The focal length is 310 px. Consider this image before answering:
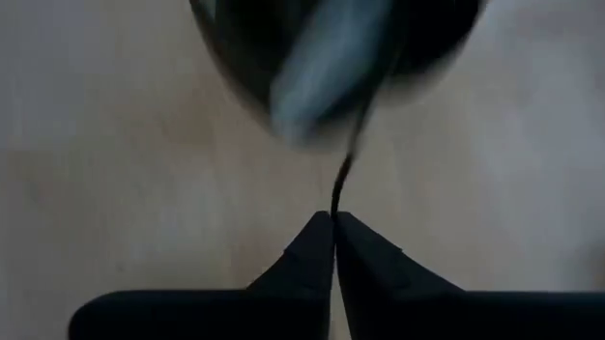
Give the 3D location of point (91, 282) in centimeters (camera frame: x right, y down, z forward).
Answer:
(-8.5, 4.5, 12.5)

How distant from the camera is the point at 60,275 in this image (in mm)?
124

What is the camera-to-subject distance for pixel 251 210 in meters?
0.140

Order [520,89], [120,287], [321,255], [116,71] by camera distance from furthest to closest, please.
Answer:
[520,89]
[116,71]
[120,287]
[321,255]

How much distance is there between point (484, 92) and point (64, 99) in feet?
0.686

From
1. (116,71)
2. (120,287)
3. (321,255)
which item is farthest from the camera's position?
(116,71)

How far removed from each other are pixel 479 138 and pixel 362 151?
0.065 meters

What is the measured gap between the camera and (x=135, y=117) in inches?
5.62

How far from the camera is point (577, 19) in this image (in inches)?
7.58

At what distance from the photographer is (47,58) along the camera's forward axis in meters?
0.143

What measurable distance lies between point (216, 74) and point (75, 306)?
0.115 metres

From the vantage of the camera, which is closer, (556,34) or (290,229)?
(290,229)

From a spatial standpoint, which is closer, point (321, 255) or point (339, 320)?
point (321, 255)

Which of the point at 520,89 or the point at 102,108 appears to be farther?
the point at 520,89

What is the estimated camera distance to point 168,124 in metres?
0.144

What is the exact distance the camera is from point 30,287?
12.2cm

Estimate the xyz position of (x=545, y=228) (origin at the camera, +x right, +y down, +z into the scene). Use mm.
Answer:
(123, 30, 157)

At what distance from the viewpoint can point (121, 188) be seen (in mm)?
135

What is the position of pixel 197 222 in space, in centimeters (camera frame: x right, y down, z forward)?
(-4.5, 2.3, 13.6)

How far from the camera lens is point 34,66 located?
0.142 meters

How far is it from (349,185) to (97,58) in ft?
0.435

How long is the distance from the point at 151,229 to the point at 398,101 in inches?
5.20

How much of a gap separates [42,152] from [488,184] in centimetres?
20.8
